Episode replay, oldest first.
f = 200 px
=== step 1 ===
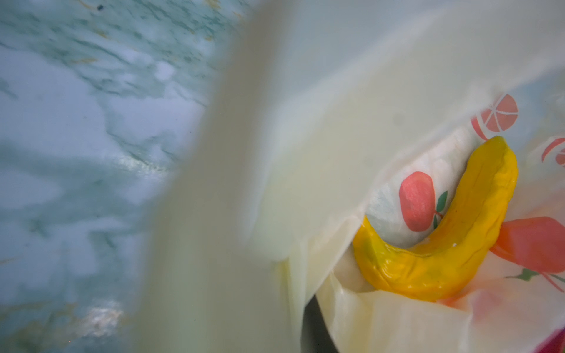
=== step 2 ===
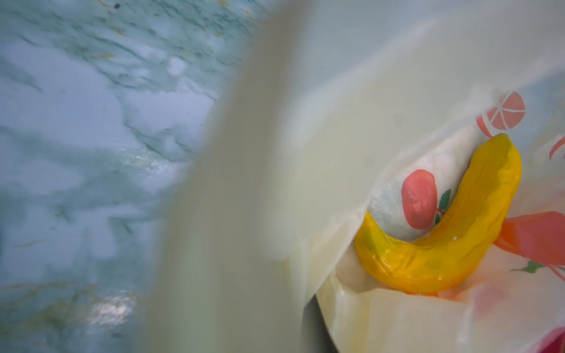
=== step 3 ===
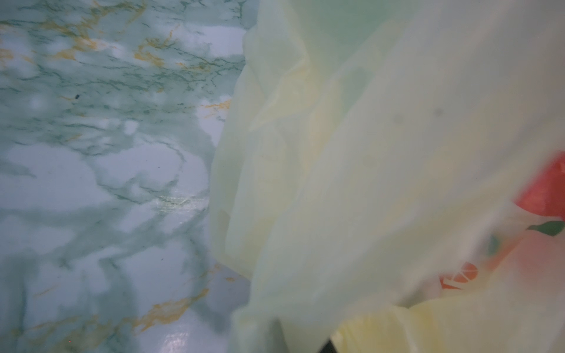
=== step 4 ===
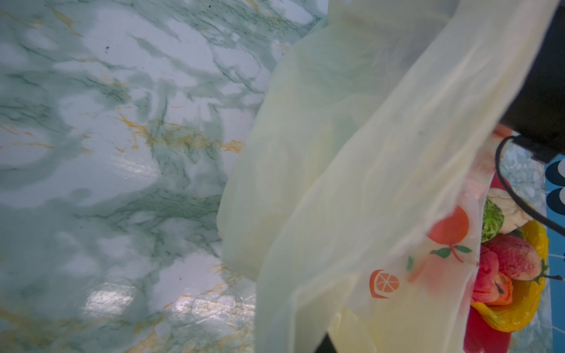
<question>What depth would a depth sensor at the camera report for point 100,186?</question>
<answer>roughly 138mm</answer>
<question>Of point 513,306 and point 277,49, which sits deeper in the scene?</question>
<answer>point 513,306</answer>
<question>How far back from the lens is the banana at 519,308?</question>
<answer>roughly 267mm</answer>
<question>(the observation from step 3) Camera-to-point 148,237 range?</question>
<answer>roughly 112mm</answer>
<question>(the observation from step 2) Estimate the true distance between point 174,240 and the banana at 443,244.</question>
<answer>roughly 159mm</answer>
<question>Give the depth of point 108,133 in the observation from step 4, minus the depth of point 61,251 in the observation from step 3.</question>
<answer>40mm</answer>
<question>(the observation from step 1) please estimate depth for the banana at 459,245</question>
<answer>roughly 133mm</answer>
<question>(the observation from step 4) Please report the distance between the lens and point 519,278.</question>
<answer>roughly 265mm</answer>
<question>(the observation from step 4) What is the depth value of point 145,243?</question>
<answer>roughly 146mm</answer>
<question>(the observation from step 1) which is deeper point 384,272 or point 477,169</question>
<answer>point 477,169</answer>
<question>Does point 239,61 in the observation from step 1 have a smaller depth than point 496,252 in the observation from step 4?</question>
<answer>yes</answer>
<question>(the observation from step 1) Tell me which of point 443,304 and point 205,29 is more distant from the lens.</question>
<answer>point 443,304</answer>
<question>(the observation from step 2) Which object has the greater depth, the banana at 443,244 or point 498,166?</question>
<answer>point 498,166</answer>
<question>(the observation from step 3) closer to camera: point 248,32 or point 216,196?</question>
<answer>point 216,196</answer>
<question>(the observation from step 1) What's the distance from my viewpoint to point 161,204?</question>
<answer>roughly 89mm</answer>
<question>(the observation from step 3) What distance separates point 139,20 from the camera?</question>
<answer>roughly 129mm</answer>
